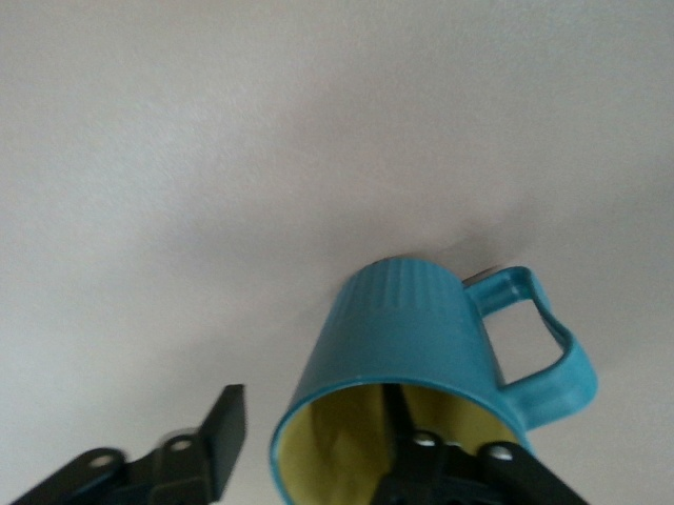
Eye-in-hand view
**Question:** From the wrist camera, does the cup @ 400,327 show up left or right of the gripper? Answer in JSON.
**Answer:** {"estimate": "right"}

